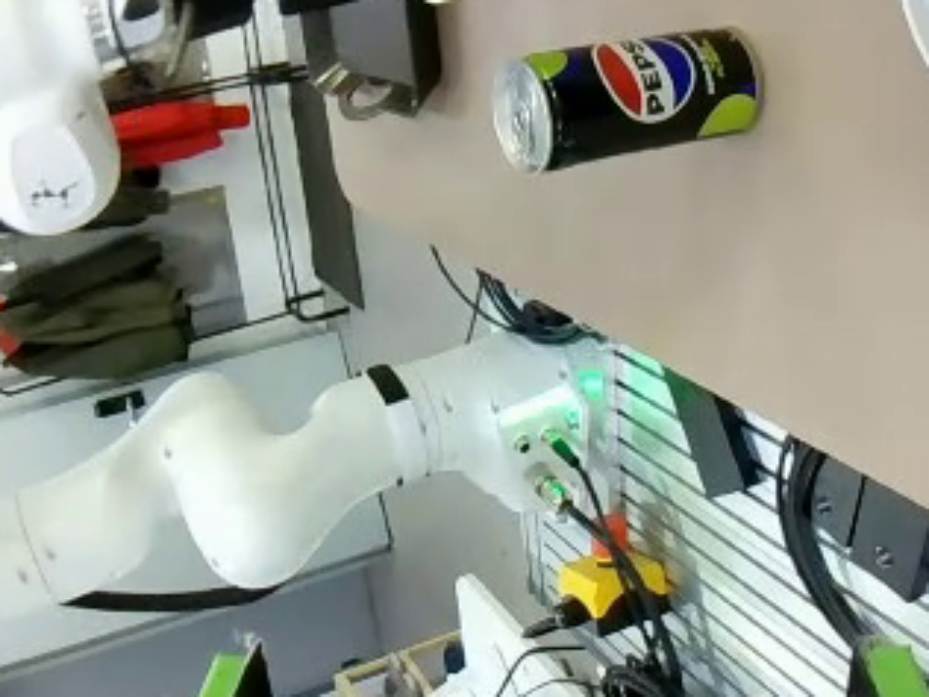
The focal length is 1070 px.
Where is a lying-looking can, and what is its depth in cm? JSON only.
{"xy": [574, 107], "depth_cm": 43.8}
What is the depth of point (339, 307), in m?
4.307
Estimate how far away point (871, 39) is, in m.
0.409
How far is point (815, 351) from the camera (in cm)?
49.9
